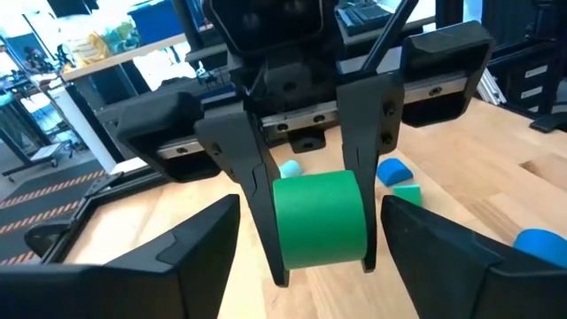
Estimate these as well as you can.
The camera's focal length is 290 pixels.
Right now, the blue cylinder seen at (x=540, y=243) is 24.3cm from the gripper tips.
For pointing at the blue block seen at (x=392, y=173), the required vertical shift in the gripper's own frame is down.
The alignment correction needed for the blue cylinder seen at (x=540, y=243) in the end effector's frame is 20.1cm to the right and 8.8cm down.
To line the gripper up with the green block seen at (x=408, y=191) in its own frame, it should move 12.9cm to the right and 8.7cm down.
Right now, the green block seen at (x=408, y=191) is 25.3cm from the gripper tips.
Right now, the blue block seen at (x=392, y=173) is 28.6cm from the gripper tips.
